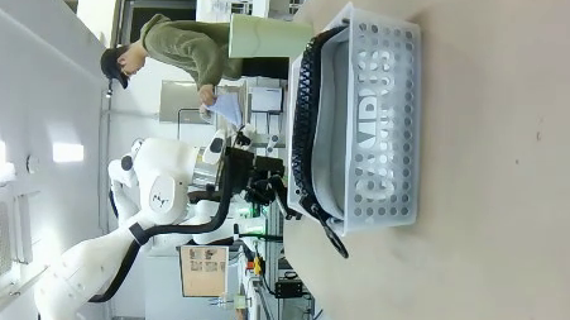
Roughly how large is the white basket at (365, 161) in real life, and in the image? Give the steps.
Real size: about 20.1 cm
Edge pixels: (364, 228), (369, 12)
Size in the image = sqrt((369 - 364)^2 + (228 - 12)^2) = 216 px
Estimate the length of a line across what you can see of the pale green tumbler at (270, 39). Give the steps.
Real size: about 7.3 cm
Edge pixels: (269, 56), (272, 19)
Size in the image = sqrt((272 - 269)^2 + (56 - 19)^2) = 37 px
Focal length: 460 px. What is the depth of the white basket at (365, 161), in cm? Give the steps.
Distance from the camera = focal length * real size / size in the image = 460 * 20.1 / 216 = 42.8 cm
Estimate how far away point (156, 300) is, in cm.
439.6
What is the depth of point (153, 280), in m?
4.361
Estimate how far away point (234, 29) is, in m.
0.805
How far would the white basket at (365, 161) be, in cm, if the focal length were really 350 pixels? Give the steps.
Distance from the camera = focal length * real size / size in the image = 350 * 20.1 / 216 = 32.6 cm
